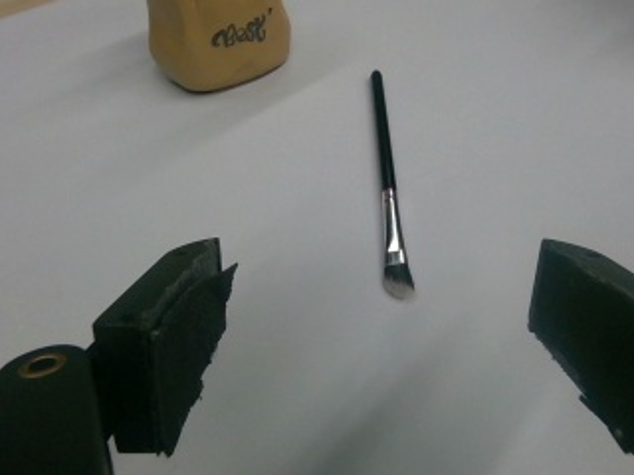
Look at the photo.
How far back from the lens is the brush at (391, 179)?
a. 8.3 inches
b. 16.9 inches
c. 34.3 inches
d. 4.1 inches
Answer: a
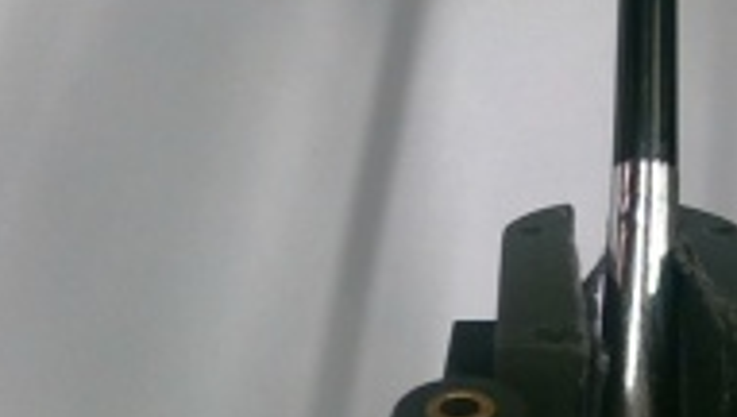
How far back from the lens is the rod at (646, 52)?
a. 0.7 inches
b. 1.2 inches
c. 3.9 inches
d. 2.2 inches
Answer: c
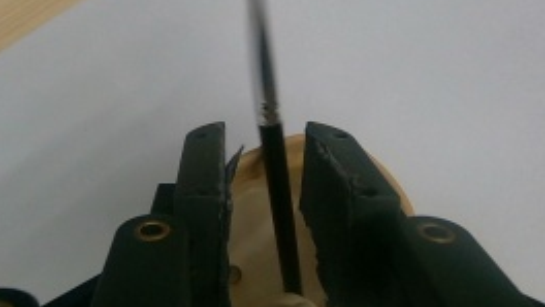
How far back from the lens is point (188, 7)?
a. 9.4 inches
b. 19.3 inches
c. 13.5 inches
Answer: a
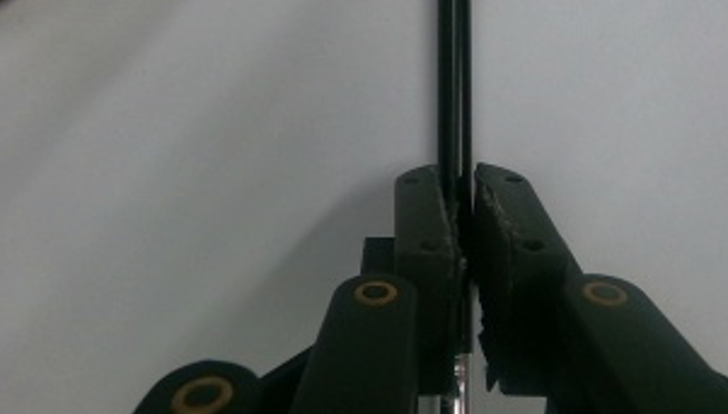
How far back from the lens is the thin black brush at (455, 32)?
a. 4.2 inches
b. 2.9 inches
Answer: a
